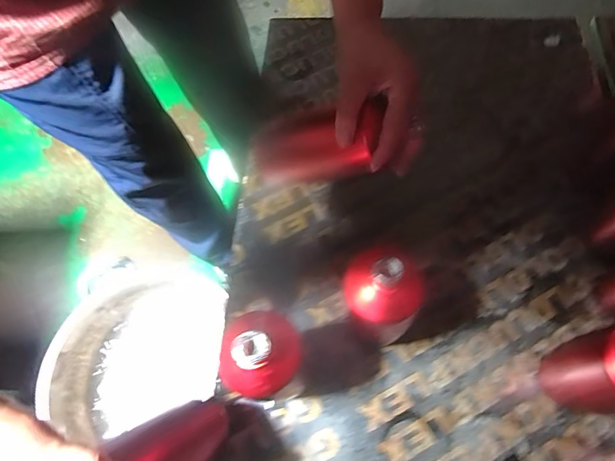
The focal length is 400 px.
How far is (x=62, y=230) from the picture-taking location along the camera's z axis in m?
1.036

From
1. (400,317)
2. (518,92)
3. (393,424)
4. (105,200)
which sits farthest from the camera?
(105,200)

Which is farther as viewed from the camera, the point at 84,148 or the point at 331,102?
the point at 331,102

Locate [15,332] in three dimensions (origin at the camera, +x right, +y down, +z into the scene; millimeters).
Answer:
(-596, 209, 880)

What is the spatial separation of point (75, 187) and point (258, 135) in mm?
672

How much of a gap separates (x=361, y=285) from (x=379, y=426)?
0.715 feet

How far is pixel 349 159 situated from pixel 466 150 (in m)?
0.192

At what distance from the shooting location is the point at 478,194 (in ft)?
1.974

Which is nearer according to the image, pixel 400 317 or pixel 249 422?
pixel 400 317

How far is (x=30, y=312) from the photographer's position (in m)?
0.924

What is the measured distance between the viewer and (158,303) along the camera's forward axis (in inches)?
35.53

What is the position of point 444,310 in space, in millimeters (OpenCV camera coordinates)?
(187, 109, 533)

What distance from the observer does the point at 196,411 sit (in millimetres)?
433

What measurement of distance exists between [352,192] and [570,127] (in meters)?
0.372

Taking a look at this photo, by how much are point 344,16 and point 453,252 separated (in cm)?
34.5

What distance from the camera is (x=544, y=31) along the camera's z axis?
2.329 ft

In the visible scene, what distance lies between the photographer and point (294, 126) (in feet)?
2.260

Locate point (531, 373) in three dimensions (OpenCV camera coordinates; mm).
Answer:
(285, 181, 487)

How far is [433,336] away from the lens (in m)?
0.524

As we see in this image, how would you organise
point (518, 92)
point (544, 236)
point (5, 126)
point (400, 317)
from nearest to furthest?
point (400, 317) → point (544, 236) → point (518, 92) → point (5, 126)

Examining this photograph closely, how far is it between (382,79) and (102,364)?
0.730m

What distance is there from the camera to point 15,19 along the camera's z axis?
1.308 ft

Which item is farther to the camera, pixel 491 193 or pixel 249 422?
pixel 491 193
